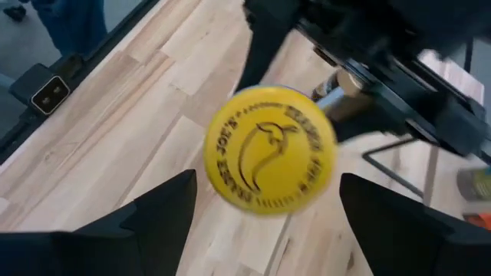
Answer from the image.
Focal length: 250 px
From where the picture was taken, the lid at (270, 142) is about 8.6 cm away.
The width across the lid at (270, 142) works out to 4.7 cm.
